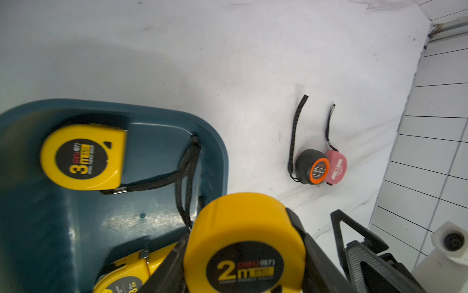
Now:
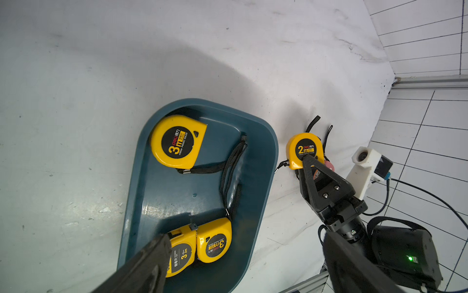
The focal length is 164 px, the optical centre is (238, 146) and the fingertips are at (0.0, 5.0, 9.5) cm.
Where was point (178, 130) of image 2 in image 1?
[78, 144]
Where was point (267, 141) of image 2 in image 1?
[214, 144]
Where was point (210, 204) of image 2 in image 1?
[169, 223]
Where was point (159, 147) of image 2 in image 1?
[55, 169]
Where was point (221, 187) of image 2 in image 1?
[178, 202]
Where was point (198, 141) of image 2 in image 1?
[115, 153]
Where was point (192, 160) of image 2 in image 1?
[114, 177]
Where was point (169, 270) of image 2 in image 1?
out of view
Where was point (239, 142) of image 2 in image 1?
[190, 145]
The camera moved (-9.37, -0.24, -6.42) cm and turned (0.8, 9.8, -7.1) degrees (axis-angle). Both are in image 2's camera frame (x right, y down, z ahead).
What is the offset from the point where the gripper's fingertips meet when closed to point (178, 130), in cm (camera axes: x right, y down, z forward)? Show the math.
Match in image 1: (78, 144)
Lens distortion: small
Without the rotation = (78, 144) rotated by (-0.8, -9.8, 7.1) degrees = (14, 120)
Disparity in x = 14 - 178 = -164 px
Pixels from centre = 14 - 238 = -224 px
Depth = (focal length * move right - pixels from centre * move ahead) / disparity = (164 * (-9.37) - (-224) * (-6.42)) / (-164) = (-1536.68 - 1438.08) / (-164) = -2974.76 / (-164) = 18.1 cm
Right of the camera ~ -6.7 cm
Down from the camera ~ -1.6 cm
Offset = (right, down, depth) - fingertips = (-6.7, -1.6, 18.1) - (0.0, 5.0, 9.5) = (-6.7, -6.6, 8.6) cm
Between the fingers? no
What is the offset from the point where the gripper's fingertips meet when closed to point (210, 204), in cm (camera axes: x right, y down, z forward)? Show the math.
Match in image 1: (169, 223)
Lens distortion: small
Without the rotation = (169, 223) rotated by (-0.8, -9.8, 7.1) degrees = (122, 222)
Disparity in x = 122 - 210 = -88 px
Pixels from centre = 122 - 238 = -116 px
Depth = (focal length * move right - pixels from centre * move ahead) / disparity = (164 * (-9.37) - (-116) * (-6.42)) / (-88) = (-1536.68 - 744.72) / (-88) = -2281.4 / (-88) = 25.9 cm
Right of the camera ~ -4.5 cm
Down from the camera ~ 8.5 cm
Offset = (right, down, depth) - fingertips = (-4.5, 8.5, 25.9) - (0.0, 5.0, 9.5) = (-4.5, 3.5, 16.4) cm
Between the fingers? no
